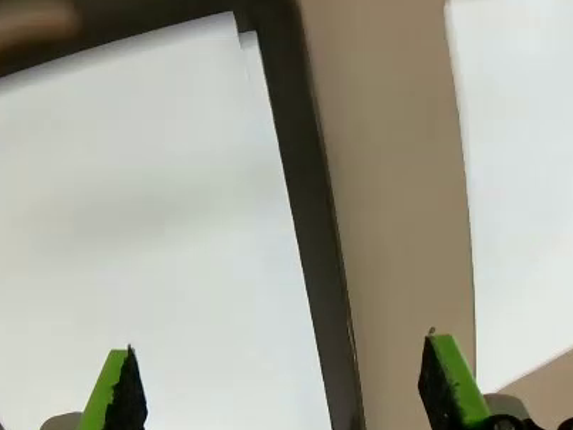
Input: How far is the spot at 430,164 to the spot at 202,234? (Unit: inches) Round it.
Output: 6 inches
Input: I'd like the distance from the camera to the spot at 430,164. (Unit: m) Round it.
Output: 0.31 metres
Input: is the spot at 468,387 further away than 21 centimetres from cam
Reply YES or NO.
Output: NO
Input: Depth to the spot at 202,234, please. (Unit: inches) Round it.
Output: 11 inches
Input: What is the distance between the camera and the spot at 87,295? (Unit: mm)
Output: 267 millimetres
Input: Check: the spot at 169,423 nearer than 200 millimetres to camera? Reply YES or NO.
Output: NO
